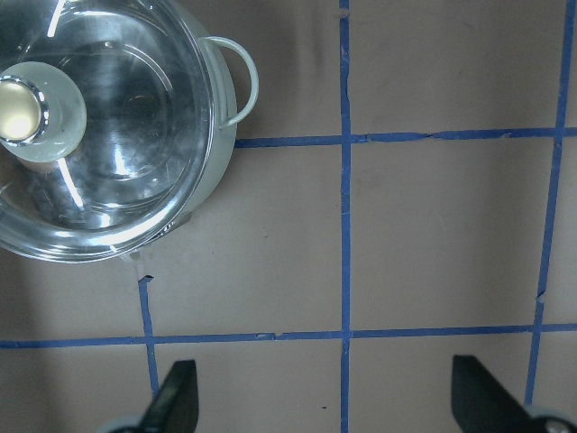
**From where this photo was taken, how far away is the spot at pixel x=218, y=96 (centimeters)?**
34.0 centimeters

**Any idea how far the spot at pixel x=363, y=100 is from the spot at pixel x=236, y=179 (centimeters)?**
16.5 centimeters

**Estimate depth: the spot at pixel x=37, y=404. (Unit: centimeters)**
54.6 centimeters

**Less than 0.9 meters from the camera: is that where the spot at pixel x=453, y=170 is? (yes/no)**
Yes

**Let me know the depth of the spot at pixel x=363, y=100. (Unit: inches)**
17.9 inches

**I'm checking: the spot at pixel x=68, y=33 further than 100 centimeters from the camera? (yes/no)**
No

